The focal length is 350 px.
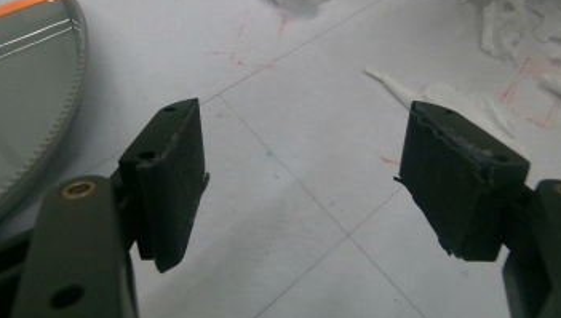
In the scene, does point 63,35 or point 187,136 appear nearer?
point 187,136

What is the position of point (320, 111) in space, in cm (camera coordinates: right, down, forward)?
(2.0, -2.4, 17.3)

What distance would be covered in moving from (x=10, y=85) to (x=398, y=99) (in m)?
0.196

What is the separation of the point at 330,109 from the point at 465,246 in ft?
0.346

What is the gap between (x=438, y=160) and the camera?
0.296 ft

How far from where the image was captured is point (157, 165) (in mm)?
78

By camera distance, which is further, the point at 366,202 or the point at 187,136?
the point at 366,202

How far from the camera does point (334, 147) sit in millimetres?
163

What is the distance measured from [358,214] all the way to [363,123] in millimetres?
48

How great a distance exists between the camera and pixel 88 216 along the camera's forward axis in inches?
2.75

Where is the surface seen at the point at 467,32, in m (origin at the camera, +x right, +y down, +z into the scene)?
(0.111, -0.075, 0.203)

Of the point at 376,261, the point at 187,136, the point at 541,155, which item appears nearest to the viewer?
the point at 187,136

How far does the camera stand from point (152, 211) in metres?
0.081

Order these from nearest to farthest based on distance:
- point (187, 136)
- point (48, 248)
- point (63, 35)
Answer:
point (48, 248) < point (187, 136) < point (63, 35)

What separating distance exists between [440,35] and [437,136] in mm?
139

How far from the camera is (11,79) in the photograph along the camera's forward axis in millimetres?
175

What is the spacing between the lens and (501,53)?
0.194m

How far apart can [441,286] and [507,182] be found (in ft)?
0.253

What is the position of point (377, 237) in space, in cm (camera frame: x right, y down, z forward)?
(4.1, 3.3, 14.4)

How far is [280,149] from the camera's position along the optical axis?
16.2 cm

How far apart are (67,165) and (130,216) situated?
3.73 inches

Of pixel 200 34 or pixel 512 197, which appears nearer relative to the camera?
pixel 512 197

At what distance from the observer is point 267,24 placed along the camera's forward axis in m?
0.202
